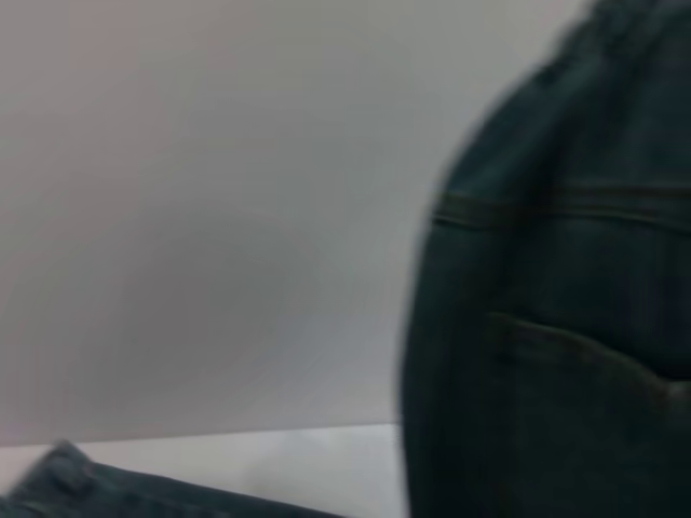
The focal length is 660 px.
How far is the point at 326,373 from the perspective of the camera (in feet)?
1.44

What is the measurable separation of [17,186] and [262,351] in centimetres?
17.0

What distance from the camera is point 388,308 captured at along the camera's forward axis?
44.3cm

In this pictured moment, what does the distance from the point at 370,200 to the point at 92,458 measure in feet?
0.68

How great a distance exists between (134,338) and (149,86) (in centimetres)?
13.3

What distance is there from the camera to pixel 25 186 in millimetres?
291

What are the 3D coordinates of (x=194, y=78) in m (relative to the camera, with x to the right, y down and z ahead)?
(-0.067, -0.086, 0.309)

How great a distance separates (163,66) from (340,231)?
0.465 ft

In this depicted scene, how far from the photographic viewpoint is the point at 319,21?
0.33 m

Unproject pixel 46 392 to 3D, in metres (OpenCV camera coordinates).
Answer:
(-0.148, 0.066, 0.338)

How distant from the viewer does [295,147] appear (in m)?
0.35

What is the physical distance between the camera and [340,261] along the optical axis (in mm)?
403

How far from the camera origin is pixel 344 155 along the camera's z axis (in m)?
0.37

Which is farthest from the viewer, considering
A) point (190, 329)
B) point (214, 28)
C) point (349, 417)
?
point (349, 417)

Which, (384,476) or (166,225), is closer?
(166,225)

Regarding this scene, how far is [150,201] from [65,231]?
1.62 inches

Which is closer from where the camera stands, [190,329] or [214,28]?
[214,28]

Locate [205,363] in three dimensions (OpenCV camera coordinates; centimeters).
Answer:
(-7.7, 5.9, 38.3)

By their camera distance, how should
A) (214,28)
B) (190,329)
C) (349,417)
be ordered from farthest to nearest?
(349,417) > (190,329) > (214,28)

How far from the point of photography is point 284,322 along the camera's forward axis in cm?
40.1

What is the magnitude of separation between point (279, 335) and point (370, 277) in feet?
0.23

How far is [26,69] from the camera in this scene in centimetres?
27.2

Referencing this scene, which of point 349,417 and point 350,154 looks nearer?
point 350,154
